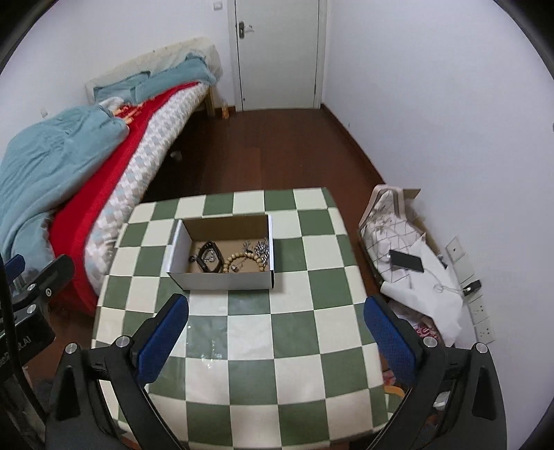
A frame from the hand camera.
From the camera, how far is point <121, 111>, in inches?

48.5

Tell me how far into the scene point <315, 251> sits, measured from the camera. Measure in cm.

44.1

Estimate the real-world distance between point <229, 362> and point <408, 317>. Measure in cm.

64.7

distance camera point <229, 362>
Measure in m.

0.306

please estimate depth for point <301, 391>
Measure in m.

0.276

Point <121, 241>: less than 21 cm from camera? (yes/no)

no

